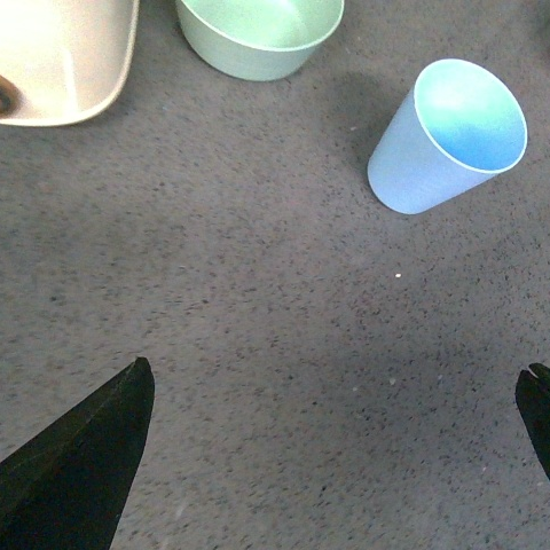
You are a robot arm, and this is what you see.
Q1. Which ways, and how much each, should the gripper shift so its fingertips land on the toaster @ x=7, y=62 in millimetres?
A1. You'd move 136 millimetres left, 53 millimetres up and 149 millimetres forward.

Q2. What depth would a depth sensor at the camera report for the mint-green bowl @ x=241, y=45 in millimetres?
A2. Its depth is about 277 millimetres.

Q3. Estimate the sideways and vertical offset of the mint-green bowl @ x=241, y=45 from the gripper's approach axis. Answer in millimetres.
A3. Aligning the claw with the mint-green bowl @ x=241, y=45 in the gripper frame takes 39 millimetres left and 56 millimetres up.

